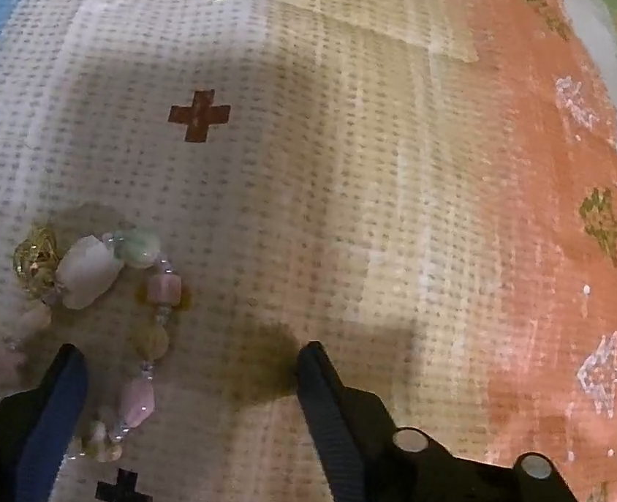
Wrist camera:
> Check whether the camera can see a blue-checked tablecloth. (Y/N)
N
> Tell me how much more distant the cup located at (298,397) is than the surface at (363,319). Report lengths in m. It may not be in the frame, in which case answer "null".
null
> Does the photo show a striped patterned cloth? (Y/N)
Y
